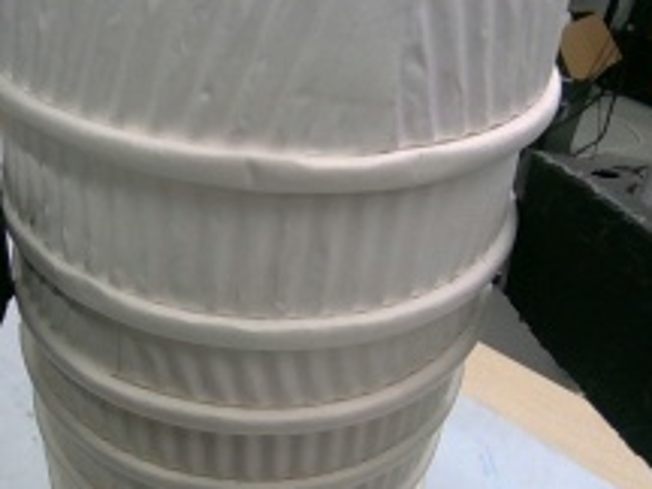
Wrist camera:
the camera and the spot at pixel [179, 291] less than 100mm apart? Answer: Yes.
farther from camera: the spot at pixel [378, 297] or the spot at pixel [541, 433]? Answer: The spot at pixel [541, 433] is deeper.
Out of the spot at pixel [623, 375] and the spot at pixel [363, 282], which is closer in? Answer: It's the spot at pixel [363, 282].
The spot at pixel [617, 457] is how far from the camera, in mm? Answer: About 437mm from the camera.
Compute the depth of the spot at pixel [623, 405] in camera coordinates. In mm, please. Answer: Close to 90mm.
